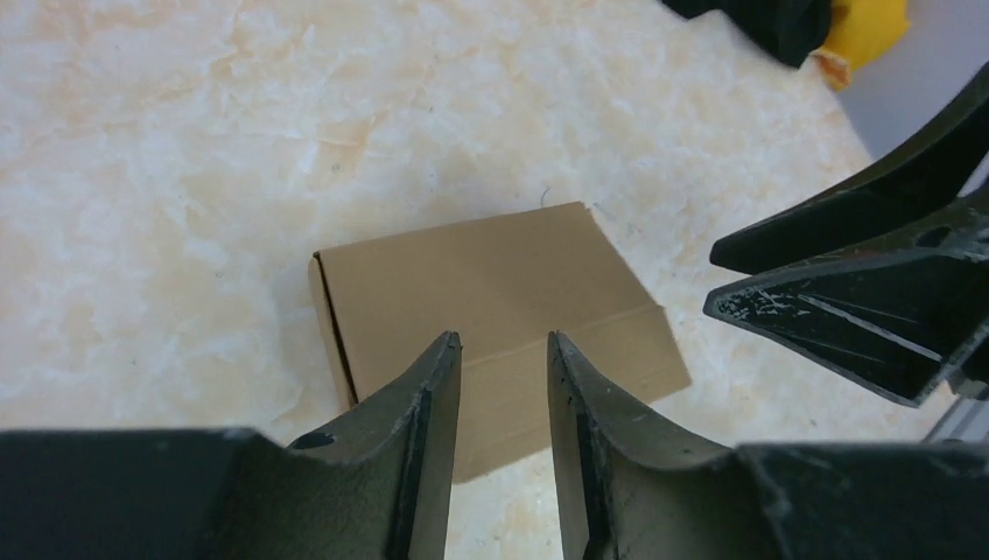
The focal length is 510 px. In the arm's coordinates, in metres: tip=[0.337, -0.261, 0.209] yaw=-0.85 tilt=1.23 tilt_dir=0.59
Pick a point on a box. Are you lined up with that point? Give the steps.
Box: pixel (503, 279)
Spot straight below the gripper: (406, 404)
Offset right in the picture ≈ 0.044 m
Offset up in the picture ≈ 0.068 m
Picture right, in the arm's axes = (cos(yaw), sin(yaw)) = (cos(-0.85), sin(-0.85)) = (0.660, -0.751)
Picture up, in the arm's axes = (-sin(yaw), cos(yaw)) = (0.751, 0.660)
Move = offset right × picture right + offset up × picture up = 0.044 × (0.660, -0.751) + 0.068 × (0.751, 0.660) = (0.080, 0.012) m
Target = tip + move = (0.337, -0.261) + (0.080, 0.012) = (0.417, -0.249) m
Distance to move = √(0.080² + 0.012²) = 0.081 m
Lined up (within 0.02 m)? 0.081 ≥ 0.02, so no
